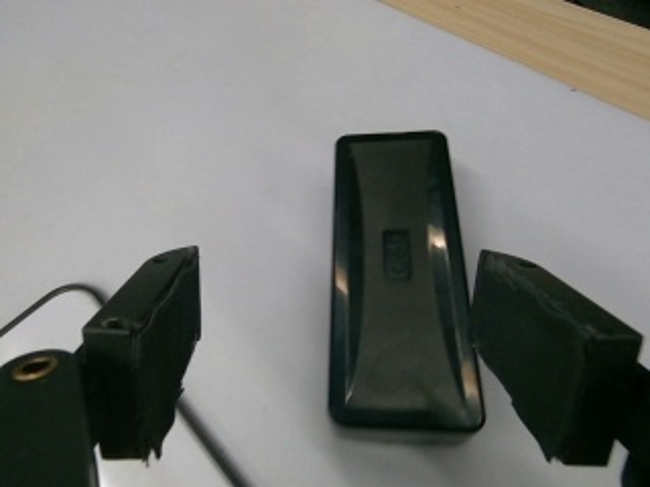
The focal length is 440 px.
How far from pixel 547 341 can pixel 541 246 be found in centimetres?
12.9

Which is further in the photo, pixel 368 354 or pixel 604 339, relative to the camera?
pixel 368 354

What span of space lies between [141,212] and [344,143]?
0.363ft

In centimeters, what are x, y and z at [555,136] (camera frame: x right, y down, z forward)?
(11.1, -5.2, 22.2)

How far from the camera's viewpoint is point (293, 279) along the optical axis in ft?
0.643

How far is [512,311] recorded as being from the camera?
0.088 m

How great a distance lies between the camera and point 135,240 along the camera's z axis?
8.43 inches

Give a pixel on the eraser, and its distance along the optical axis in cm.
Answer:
(401, 279), 16.5 cm

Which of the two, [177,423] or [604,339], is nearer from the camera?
[604,339]

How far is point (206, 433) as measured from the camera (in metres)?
0.166

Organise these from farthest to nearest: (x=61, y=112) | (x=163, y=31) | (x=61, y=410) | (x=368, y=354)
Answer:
(x=163, y=31) > (x=61, y=112) > (x=368, y=354) > (x=61, y=410)

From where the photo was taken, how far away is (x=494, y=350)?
0.094 metres

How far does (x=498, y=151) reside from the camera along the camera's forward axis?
0.221 meters

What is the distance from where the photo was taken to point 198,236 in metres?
0.212

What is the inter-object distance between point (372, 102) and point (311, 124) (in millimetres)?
36

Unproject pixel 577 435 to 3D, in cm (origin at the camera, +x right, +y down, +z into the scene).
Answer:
(4.0, 3.0, 7.2)

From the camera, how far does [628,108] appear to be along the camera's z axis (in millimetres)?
225

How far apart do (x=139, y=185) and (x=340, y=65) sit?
5.31 inches
